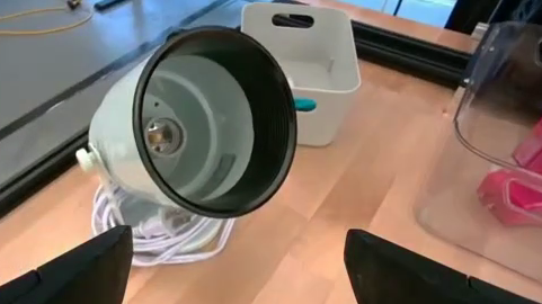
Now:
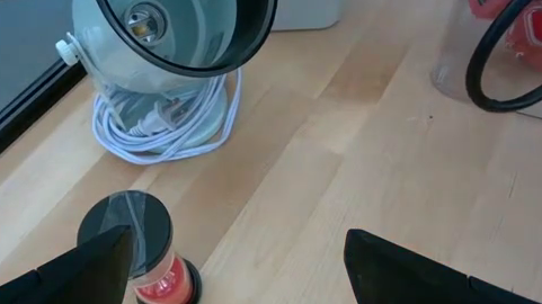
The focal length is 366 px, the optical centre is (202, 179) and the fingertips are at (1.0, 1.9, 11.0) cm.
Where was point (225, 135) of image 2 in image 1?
[222, 245]
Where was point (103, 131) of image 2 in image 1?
[101, 225]
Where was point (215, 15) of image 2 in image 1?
[229, 138]
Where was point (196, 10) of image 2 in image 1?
[210, 127]
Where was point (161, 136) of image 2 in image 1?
[159, 240]
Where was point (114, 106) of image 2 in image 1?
[116, 201]
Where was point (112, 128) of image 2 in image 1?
[110, 224]
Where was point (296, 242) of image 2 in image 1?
out of view
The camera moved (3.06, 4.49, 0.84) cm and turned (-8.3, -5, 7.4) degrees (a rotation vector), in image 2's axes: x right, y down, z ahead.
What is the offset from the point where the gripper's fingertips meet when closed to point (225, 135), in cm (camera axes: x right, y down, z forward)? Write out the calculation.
In image 1: (222, 245)
Lens distortion: small
Corrected for the turn = (222, 245) rotated by (8.3, 5, -7.4) degrees = (259, 187)
Parallax in y = 187 - 135 = 52 px
Pixels from centre = 187 - 179 = 8 px
Depth = (focal length · move down - pixels from centre · move ahead) / parallax = (366 · 4.49 - 8 · 0.84) / 52 = (1643.34 - 6.72) / 52 = 1636.62 / 52 = 31.5 cm
Right of the camera = (x - centre x) · depth / focal length = (225 - 202) · 31.5 / 366 = 2.0 cm
Down from the camera = (y - centre y) · depth / focal length = (135 - 179) · 31.5 / 366 = -3.8 cm
Offset = (right, down, depth) - fingertips = (2.0, -3.8, 31.5) - (1.0, 1.9, 11.0) = (1.0, -5.7, 20.5) cm
Between the fingers? no
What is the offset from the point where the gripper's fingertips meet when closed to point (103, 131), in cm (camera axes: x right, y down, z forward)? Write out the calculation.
In image 1: (101, 225)
Lens distortion: small
Corrected for the turn = (101, 225) rotated by (8.3, 5, -7.4) degrees = (139, 182)
Parallax in y = 182 - 131 = 51 px
Pixels from centre = 182 - 179 = 3 px
Depth = (focal length · move down - pixels from centre · move ahead) / parallax = (366 · 4.49 - 3 · 0.84) / 51 = (1643.34 - 2.52) / 51 = 1640.82 / 51 = 32.2 cm
Right of the camera = (x - centre x) · depth / focal length = (103 - 202) · 32.2 / 366 = -8.7 cm
Down from the camera = (y - centre y) · depth / focal length = (131 - 179) · 32.2 / 366 = -4.2 cm
Offset = (right, down, depth) - fingertips = (-8.7, -4.2, 32.2) - (1.0, 1.9, 11.0) = (-9.7, -6.1, 21.2) cm
Between the fingers? no
